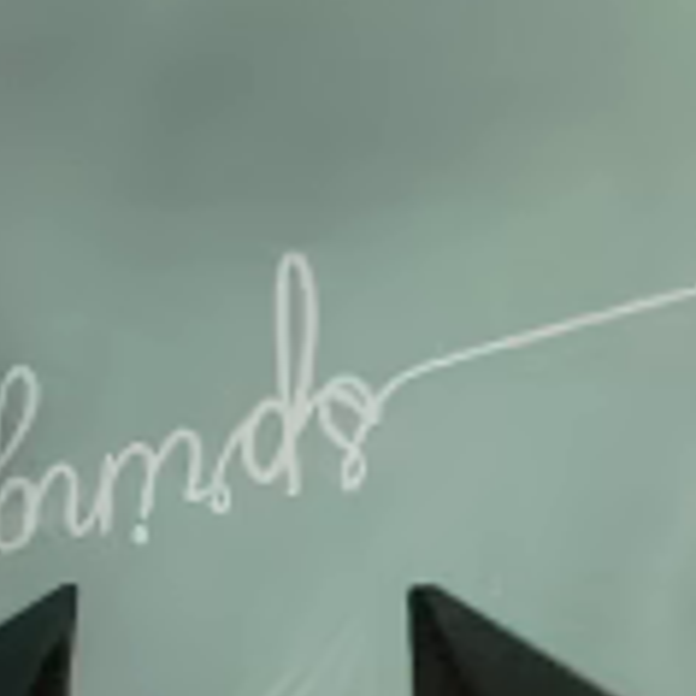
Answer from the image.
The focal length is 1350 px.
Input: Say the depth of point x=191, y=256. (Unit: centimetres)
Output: Close to 25.6 cm.
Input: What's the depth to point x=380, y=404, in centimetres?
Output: It's about 25.2 cm away.
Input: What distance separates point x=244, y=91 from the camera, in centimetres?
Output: About 24.4 cm.
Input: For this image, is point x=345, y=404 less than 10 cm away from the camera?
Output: No
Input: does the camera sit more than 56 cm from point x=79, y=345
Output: No
